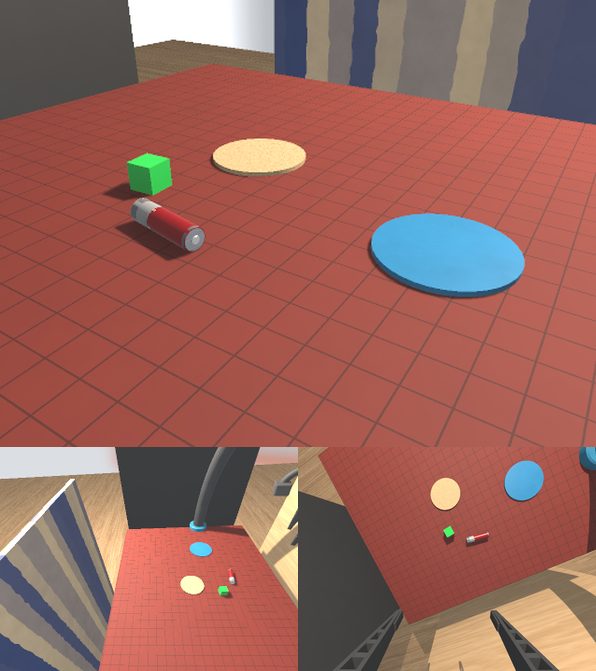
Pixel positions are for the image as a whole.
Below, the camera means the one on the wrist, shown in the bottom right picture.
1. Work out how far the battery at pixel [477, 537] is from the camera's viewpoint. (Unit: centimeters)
33.8 centimeters
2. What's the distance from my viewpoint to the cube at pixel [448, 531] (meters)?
0.338 meters
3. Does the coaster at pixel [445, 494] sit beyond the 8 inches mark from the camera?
Yes
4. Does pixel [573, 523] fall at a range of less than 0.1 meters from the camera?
No
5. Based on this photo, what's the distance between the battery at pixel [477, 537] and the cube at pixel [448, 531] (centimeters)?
8.7 centimeters
